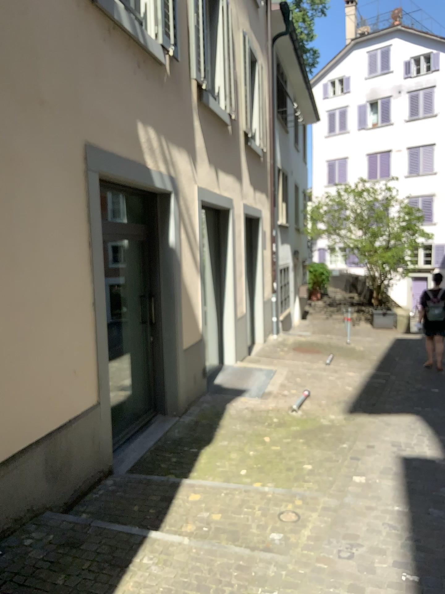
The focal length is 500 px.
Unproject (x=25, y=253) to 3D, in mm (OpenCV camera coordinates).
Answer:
(-1175, -251, 2965)

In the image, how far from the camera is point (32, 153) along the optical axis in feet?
9.90

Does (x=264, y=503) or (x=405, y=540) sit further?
(x=264, y=503)

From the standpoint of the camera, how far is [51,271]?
3227mm

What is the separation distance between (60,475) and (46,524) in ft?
1.21

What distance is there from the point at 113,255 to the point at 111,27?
6.33ft

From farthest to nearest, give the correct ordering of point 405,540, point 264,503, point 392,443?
point 392,443, point 264,503, point 405,540

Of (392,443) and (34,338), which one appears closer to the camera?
(34,338)

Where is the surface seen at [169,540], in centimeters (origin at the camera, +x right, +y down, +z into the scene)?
(-31, 140, 286)

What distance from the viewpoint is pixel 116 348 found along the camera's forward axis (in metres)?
4.88

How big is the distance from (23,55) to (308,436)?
3.93 meters

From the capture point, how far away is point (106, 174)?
3982 mm

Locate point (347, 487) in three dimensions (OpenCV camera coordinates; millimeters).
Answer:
(897, 1385, 3609)

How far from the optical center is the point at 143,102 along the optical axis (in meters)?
4.66

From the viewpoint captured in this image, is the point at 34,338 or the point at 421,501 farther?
the point at 421,501

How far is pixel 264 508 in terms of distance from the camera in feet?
10.8

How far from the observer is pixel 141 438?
4863 mm

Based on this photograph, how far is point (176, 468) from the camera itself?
410 centimetres

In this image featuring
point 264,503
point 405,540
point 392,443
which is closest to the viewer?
point 405,540

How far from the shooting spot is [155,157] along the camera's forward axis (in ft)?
16.1

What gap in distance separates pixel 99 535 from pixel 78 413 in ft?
3.03

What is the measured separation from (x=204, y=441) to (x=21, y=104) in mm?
3305

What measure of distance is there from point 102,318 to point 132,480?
4.19 feet
